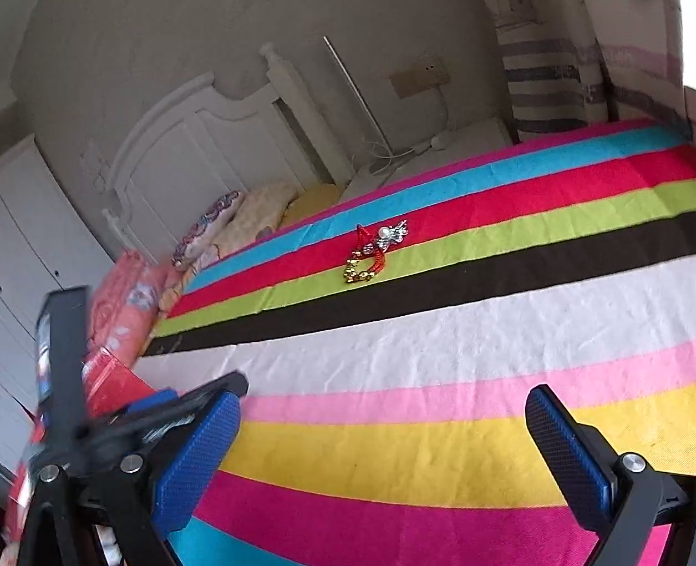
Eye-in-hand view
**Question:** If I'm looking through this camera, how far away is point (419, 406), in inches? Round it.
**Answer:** Point (419, 406) sits about 7 in away.

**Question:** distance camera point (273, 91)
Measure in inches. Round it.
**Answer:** 41 in, roughly.

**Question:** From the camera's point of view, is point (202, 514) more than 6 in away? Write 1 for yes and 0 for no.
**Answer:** 1

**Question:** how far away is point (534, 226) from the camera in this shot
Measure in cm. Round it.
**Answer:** It's 24 cm away.

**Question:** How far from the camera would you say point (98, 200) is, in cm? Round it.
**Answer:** I'd estimate 181 cm.

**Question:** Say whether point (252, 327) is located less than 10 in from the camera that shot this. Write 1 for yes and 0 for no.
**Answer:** 0

